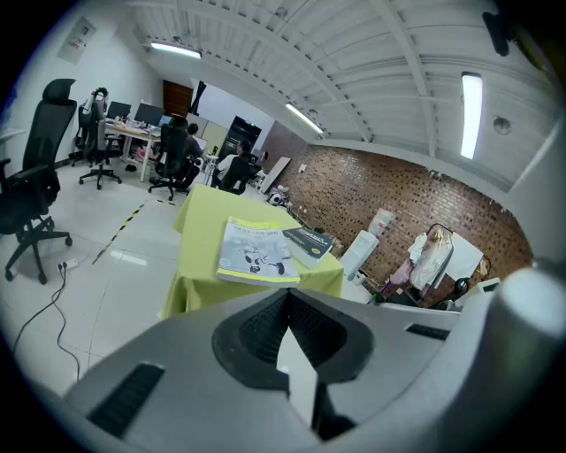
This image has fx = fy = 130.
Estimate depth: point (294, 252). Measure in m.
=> 0.46
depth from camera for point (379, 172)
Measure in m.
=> 2.37
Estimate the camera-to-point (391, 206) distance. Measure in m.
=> 2.10
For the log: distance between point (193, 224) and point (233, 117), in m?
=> 8.07
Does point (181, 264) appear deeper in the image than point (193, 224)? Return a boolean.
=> false
